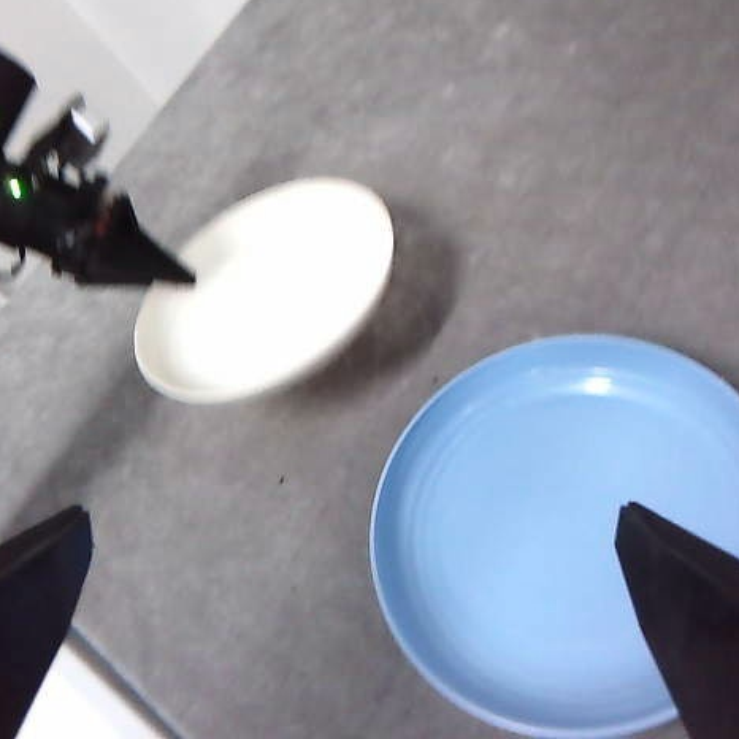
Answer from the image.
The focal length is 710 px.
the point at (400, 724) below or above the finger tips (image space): Below.
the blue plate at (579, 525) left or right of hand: Right.
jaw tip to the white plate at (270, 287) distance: 42.1 centimetres.
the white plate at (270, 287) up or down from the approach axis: Down.
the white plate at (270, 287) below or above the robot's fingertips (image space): Above.
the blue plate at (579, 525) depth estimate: 35.6 centimetres.
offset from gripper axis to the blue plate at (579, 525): 11.1 centimetres right, then 13.5 centimetres down.
